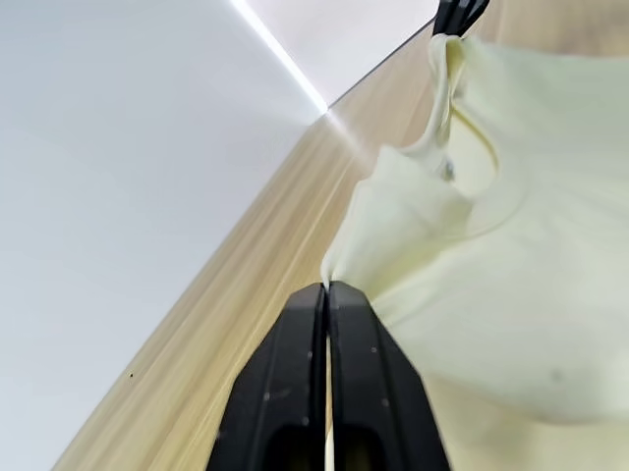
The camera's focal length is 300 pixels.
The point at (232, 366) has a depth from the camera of 33.3 cm.
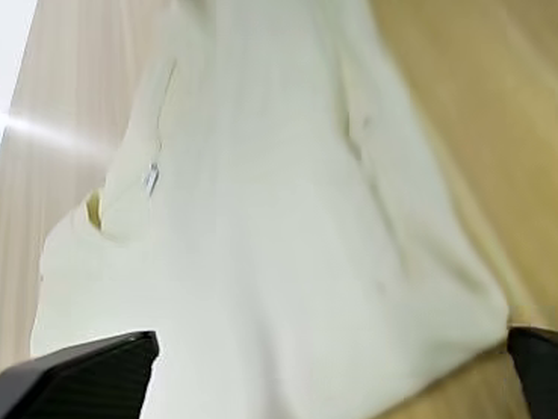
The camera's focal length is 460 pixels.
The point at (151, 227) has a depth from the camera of 25.7 cm.
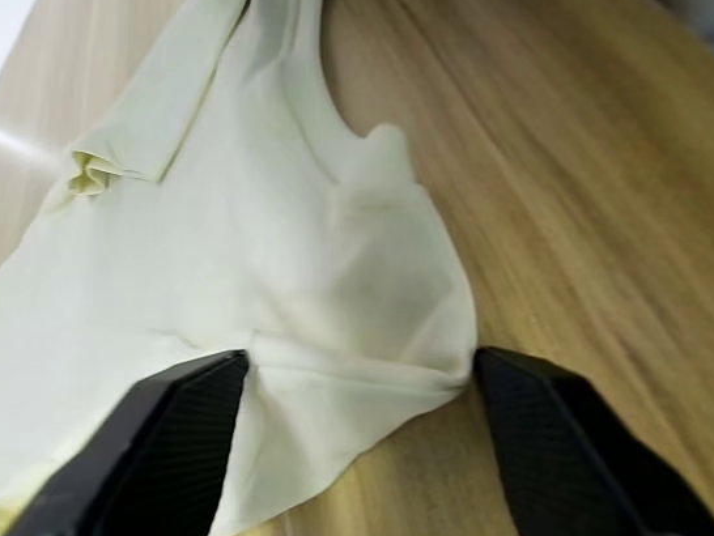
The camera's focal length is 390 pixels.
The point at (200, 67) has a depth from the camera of 21.4 cm.
